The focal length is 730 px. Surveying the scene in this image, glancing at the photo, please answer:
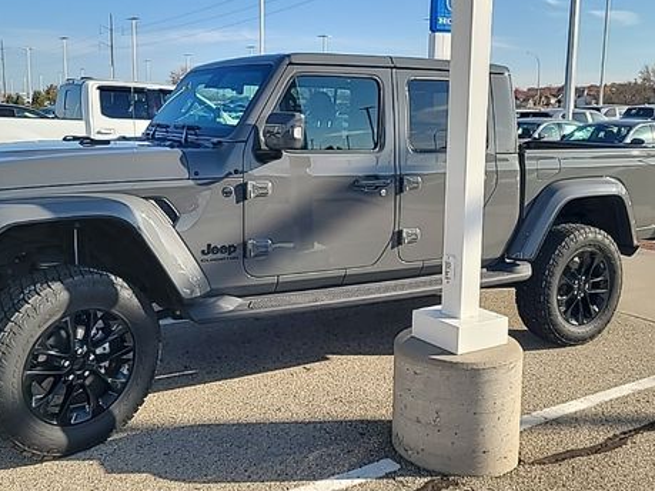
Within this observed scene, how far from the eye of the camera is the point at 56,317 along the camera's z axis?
341cm

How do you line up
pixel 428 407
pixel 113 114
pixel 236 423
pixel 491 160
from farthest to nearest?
pixel 113 114, pixel 491 160, pixel 236 423, pixel 428 407

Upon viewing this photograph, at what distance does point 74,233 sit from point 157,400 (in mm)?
1140

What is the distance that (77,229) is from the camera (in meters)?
3.76

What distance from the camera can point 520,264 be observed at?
16.3 ft

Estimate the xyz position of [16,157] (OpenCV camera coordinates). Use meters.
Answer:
(-1.55, -0.44, 3.57)

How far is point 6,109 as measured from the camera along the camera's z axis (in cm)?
1754

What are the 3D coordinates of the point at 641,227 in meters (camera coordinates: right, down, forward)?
(2.48, -0.14, 5.79)

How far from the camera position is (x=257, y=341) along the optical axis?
538cm

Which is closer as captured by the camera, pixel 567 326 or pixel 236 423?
pixel 236 423

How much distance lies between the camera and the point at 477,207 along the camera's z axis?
3402 mm

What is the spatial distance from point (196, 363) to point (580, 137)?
47.2ft

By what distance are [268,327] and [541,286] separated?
2.09 metres

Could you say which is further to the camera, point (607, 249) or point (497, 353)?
point (607, 249)

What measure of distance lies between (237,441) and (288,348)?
1.55m

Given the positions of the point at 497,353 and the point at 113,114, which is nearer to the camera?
the point at 497,353

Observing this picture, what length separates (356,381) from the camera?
4.57 meters

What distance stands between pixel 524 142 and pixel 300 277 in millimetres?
2710

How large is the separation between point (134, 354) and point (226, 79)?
1842 millimetres

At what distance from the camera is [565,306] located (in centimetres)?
531

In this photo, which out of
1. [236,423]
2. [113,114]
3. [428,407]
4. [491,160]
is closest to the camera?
[428,407]

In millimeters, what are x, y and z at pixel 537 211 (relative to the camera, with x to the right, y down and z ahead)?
(1466, -236, 5105)

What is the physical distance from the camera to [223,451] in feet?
11.9
